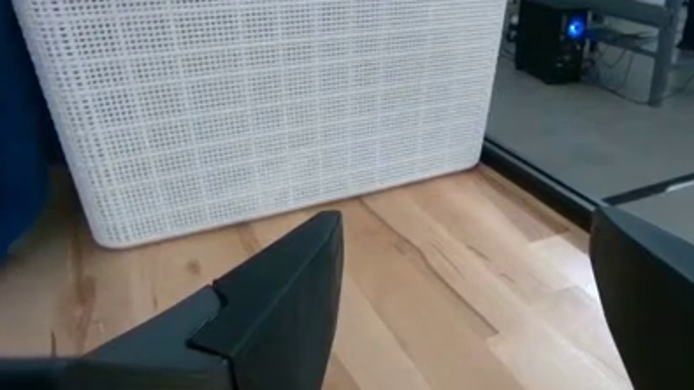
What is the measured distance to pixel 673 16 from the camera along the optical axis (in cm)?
281.2

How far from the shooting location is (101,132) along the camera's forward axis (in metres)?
0.39

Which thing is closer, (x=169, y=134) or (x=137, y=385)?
(x=137, y=385)

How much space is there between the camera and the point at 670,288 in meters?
0.07

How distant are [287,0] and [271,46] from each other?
0.03 m

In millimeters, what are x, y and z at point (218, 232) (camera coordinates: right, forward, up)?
(-97, 461, -28)

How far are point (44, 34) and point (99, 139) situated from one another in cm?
7.3

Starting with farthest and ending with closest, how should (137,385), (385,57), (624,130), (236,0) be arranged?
(624,130) > (385,57) > (236,0) > (137,385)

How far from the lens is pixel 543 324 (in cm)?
34.8

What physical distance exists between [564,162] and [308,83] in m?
2.30

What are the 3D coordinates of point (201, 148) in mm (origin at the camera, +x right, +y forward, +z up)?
(-102, 424, 34)

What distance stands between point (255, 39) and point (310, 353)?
1.089ft

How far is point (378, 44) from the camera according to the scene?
1.389ft

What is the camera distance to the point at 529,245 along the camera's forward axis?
1.381 ft

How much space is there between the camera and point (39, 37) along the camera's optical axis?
34.6 centimetres

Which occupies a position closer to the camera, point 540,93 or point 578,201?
point 578,201

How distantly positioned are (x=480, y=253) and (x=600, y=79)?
345.3 centimetres

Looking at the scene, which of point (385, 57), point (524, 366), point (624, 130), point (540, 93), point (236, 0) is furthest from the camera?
point (540, 93)

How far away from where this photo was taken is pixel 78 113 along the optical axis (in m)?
0.38

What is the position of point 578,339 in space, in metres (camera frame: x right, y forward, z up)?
(0.139, 0.334, -0.087)

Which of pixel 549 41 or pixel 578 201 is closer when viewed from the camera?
pixel 578 201

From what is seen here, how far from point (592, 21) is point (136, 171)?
3542mm

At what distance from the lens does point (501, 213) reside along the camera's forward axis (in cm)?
46.4
